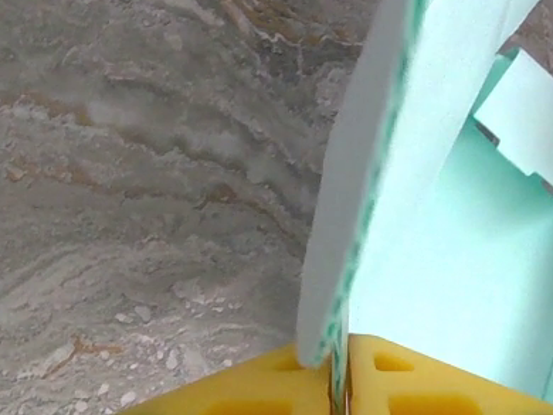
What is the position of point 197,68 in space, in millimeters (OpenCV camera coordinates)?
(-28, -50, 198)

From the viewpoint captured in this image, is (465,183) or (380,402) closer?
(380,402)

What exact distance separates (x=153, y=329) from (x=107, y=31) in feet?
0.319

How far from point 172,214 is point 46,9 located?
7.6 centimetres

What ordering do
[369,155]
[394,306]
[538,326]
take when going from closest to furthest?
[369,155], [394,306], [538,326]

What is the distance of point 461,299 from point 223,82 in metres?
0.127

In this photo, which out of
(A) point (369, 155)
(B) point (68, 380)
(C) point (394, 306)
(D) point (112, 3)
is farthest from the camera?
(C) point (394, 306)

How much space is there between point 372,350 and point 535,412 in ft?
0.083

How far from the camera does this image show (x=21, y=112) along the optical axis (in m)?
0.169

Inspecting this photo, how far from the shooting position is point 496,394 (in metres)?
0.069

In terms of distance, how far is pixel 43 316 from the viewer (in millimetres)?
163

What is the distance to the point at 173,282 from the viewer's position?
0.182 m

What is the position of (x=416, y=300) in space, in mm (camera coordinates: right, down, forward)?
(54, 36, 215)

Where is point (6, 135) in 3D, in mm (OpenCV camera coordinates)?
(-77, -21, 166)

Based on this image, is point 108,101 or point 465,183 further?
point 465,183

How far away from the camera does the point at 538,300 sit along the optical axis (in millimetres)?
234

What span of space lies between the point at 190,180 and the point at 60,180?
0.040 meters

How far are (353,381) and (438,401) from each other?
0.011 meters

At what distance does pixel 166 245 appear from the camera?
182 mm

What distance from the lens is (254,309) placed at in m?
0.193

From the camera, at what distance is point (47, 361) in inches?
6.37

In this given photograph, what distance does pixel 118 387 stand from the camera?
0.169 meters

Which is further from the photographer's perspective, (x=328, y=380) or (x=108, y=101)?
(x=108, y=101)
